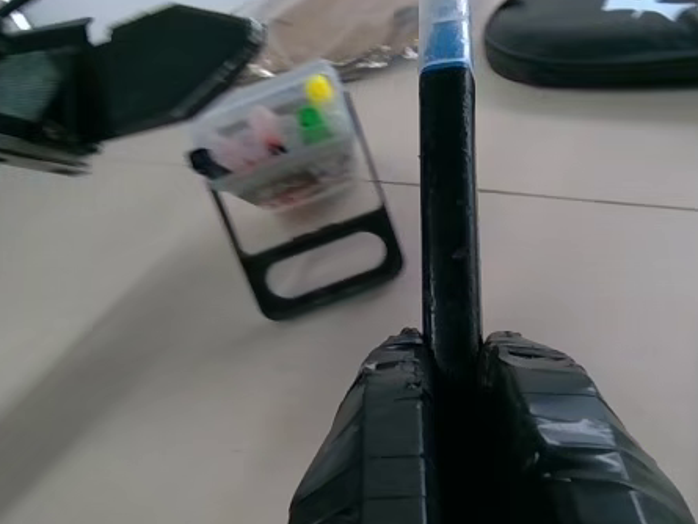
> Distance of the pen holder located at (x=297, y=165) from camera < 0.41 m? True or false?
True
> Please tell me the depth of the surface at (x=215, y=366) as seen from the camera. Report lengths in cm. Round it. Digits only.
29
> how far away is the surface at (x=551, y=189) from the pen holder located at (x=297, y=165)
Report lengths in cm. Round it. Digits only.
13
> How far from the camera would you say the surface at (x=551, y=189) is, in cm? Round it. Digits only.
31
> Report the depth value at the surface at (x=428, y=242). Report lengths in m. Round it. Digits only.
0.09
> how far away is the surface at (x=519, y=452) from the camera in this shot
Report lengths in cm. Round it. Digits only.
6
